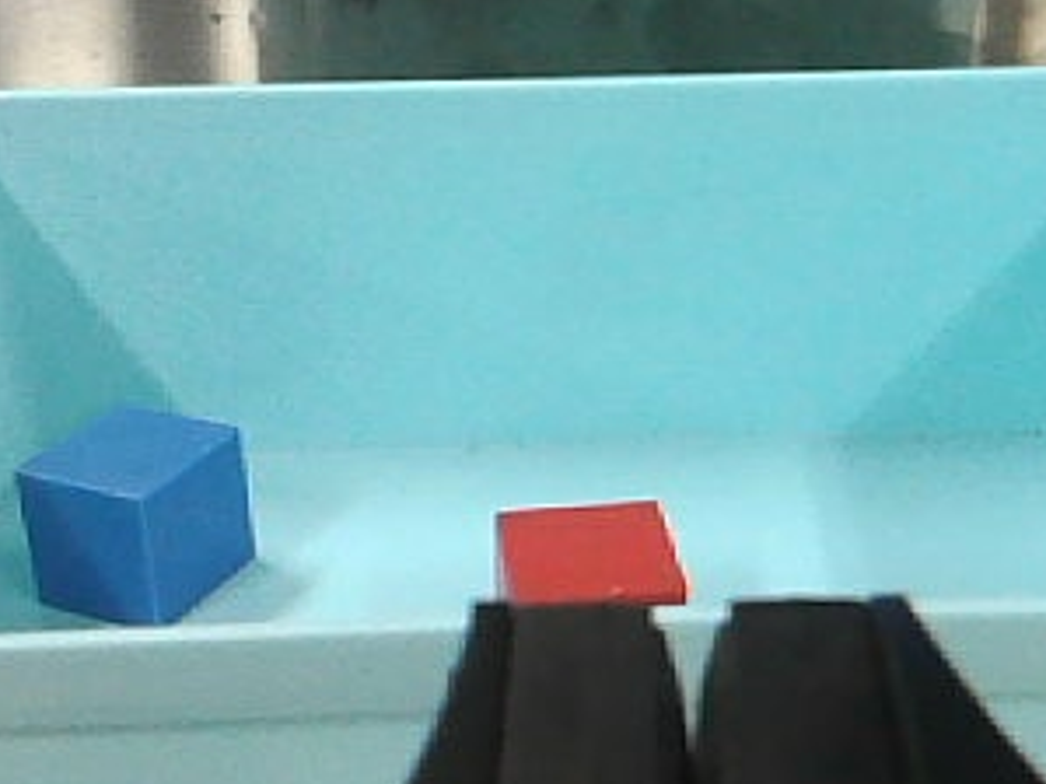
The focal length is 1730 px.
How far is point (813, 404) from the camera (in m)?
0.450
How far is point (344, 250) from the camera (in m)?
0.432
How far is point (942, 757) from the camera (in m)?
0.094
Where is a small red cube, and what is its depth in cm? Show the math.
Position in the image: (589, 558)
Opposite edges: (498, 554), (676, 554)
Size in pixels = 676 − 498 = 178 px
Real size ≈ 3.5 cm
Distance from the camera = focal length × real size / size in pixels = 1730 × 3.5 / 178 = 34.0 cm
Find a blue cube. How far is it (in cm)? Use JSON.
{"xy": [131, 512], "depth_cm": 36.5}
